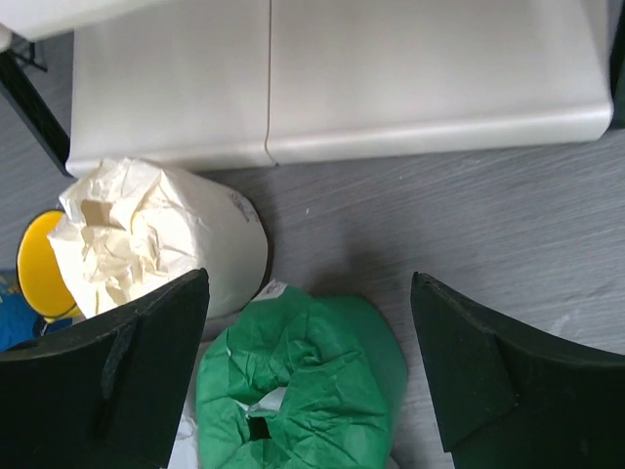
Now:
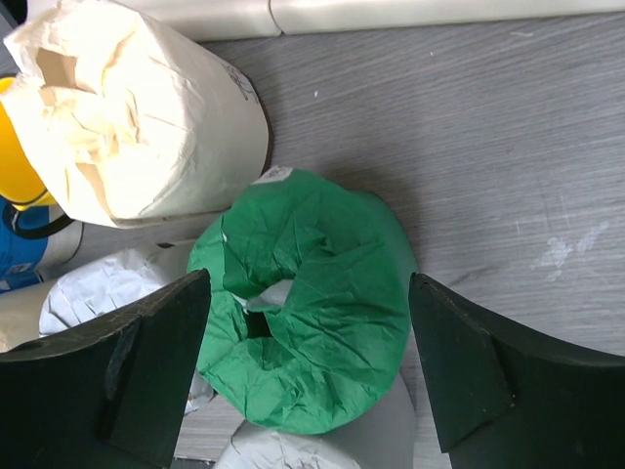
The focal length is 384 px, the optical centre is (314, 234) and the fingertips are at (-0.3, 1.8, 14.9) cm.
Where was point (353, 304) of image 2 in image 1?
[338, 407]
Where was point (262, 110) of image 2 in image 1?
[262, 227]
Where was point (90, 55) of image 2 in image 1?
[123, 201]
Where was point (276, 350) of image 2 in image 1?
[275, 451]
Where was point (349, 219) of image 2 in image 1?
[332, 332]
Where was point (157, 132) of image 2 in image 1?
[174, 261]
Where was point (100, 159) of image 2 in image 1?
[126, 284]
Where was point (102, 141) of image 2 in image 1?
[128, 270]
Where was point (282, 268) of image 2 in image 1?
[277, 376]
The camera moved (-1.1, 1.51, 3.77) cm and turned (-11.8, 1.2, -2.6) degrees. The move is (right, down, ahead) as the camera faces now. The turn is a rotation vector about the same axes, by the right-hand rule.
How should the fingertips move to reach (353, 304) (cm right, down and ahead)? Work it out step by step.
Match in image 1: (338, 407)
Lens distortion: small
Without the rotation = (338, 407) rotated by (11.8, -1.2, 2.6) degrees = (323, 319)
Disparity in x = 323 − 353 = -30 px
Pixels from centre = 323 − 314 = 9 px
Depth = (focal length × move right − pixels from centre × move ahead) / disparity = (384 × (-1.1) − 9 × 3.77) / (-30) = (-422.4 − 33.93) / (-30) = -456.33 / (-30) = 15.2 cm
Right of the camera = (x − centre x) × depth / focal length = (353 − 314) × 15.2 / 384 = 1.5 cm
Down from the camera = (y − centre y) × depth / focal length = (304 − 234) × 15.2 / 384 = 2.8 cm
Offset = (right, down, depth) − fingertips = (1.5, 2.8, 15.2) − (-0.3, 1.8, 14.9) = (1.8, 1.0, 0.3) cm
Would the fingertips close on that exact spot? yes
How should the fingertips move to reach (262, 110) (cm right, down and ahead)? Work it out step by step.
Match in image 1: (262, 227)
Lens distortion: small
Without the rotation = (262, 227) rotated by (11.8, -1.2, 2.6) degrees = (255, 144)
Disparity in y = 144 − 110 = 34 px
Pixels from centre = 144 − 234 = -90 px
Depth = (focal length × move down − pixels from centre × move ahead) / disparity = (384 × 1.51 − (-90) × 3.77) / 34 = (579.84 − (-339.3)) / 34 = 919.14 / 34 = 27.0 cm
Right of the camera = (x − centre x) × depth / focal length = (262 − 314) × 27.0 / 384 = -3.7 cm
Down from the camera = (y − centre y) × depth / focal length = (110 − 234) × 27.0 / 384 = -8.7 cm
Offset = (right, down, depth) − fingertips = (-3.7, -8.7, 27.0) − (-0.3, 1.8, 14.9) = (-3.4, -10.5, 12.1) cm
Would the fingertips close on that exact spot? no
